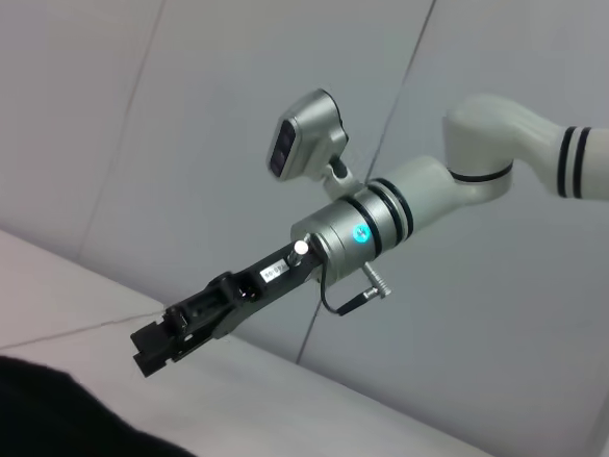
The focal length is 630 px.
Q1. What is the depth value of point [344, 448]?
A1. 0.645 m

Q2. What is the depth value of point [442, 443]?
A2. 0.768 m

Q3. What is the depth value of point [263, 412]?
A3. 0.659 m

